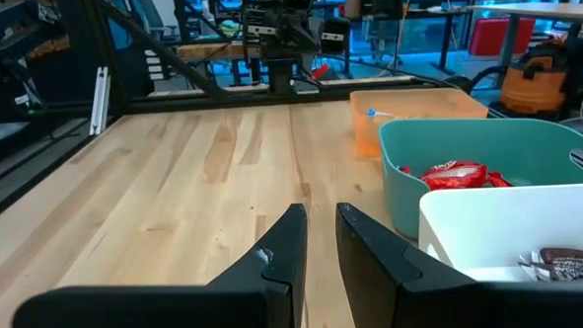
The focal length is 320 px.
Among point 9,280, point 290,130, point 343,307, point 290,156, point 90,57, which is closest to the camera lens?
point 343,307

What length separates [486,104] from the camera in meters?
2.858

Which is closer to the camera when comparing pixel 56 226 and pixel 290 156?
pixel 56 226

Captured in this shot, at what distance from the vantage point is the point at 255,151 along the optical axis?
52.0 cm

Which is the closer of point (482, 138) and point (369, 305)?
point (369, 305)

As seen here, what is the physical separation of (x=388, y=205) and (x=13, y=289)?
363 millimetres

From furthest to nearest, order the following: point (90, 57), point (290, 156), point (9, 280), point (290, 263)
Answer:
1. point (90, 57)
2. point (290, 156)
3. point (9, 280)
4. point (290, 263)

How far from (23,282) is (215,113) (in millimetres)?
469

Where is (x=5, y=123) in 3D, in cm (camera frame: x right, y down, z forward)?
(-62.2, -8.7, 70.7)

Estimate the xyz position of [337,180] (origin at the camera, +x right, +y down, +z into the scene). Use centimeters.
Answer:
(6.1, 2.1, 42.5)

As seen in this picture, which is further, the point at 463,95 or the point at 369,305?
the point at 463,95

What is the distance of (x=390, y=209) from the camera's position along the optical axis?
331 mm

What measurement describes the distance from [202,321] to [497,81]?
3843mm

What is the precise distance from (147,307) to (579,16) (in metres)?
3.051

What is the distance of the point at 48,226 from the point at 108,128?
1.094ft

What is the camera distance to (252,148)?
52.8 cm

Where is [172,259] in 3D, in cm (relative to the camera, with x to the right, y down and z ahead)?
(-11.6, 9.3, 31.4)

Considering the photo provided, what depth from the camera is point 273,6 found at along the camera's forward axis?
0.539 meters

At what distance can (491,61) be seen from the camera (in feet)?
13.336

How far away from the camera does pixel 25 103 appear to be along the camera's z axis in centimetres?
72.4

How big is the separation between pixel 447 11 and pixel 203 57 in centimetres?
343.8

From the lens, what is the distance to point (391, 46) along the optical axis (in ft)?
13.466

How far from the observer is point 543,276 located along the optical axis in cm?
24.3
